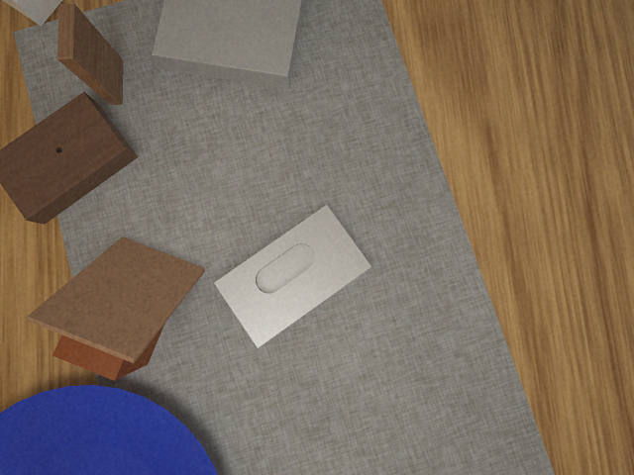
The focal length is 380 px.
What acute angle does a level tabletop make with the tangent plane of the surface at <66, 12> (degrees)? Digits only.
0
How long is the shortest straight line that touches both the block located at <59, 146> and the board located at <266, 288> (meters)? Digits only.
0.122
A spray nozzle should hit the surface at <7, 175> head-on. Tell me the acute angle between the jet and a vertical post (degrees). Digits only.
0
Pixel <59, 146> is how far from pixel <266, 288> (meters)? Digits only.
0.193
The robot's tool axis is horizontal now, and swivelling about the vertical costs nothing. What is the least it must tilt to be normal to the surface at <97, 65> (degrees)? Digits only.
0
